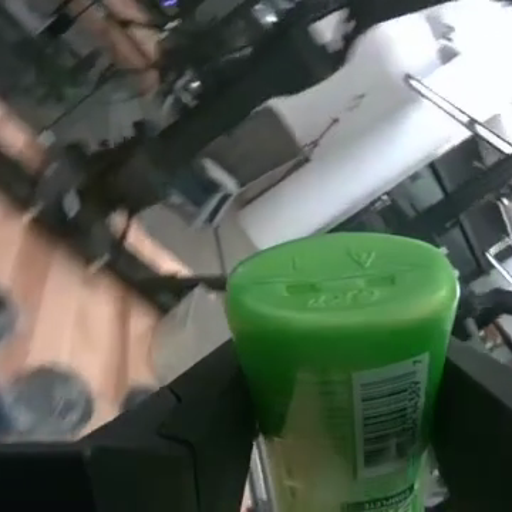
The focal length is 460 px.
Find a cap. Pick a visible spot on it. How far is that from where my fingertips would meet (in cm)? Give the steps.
Where the fingertips would meet: pixel (341, 341), depth ≈ 11.0 cm
Cap: pixel (342, 285), depth ≈ 7.8 cm
Ahead = object depth - fingertip depth = 7.8 - 11.0 = -3.2 cm
Right of the fingertips ≈ -0.3 cm
Down from the fingertips ≈ -1.5 cm
Straight-line distance = √(ahead² + right² + down²) = √((-3.2)² + (-0.3)² + (-1.5)²) = 3.5 cm
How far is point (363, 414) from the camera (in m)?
0.08
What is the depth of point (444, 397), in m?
0.09
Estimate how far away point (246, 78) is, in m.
0.54
